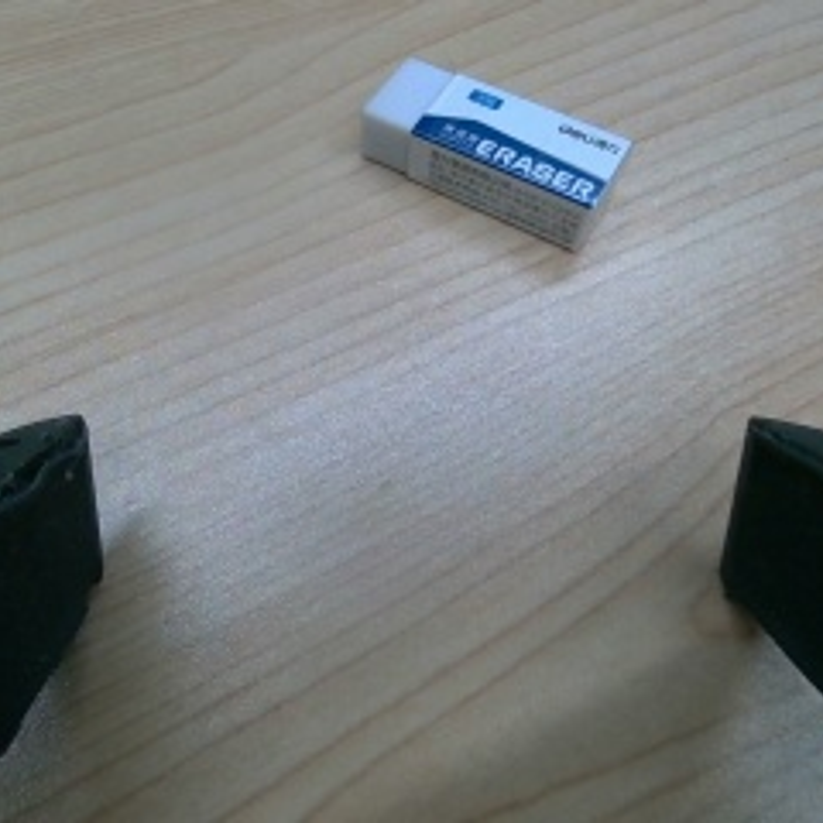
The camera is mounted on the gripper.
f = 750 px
Measured across, the small white eraser located at (x=516, y=159) comes to 2.0 cm.
